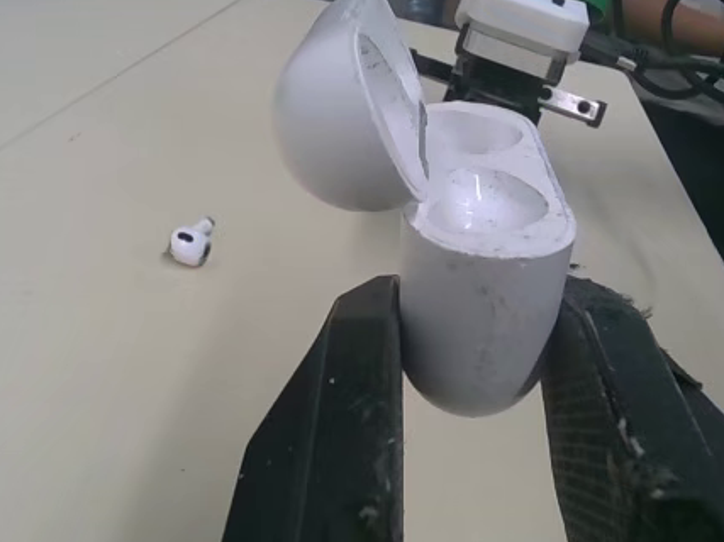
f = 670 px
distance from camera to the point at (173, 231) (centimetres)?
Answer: 30.2
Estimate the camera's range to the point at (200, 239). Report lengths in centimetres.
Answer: 27.7
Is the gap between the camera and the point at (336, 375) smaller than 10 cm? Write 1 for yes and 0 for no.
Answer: 1
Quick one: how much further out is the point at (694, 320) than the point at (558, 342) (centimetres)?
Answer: 24.3
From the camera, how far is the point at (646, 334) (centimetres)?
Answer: 7.2
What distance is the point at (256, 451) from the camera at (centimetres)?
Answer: 6.7
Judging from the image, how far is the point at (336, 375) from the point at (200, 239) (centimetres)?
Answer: 21.7
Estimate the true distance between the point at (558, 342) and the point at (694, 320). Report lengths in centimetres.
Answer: 28.2
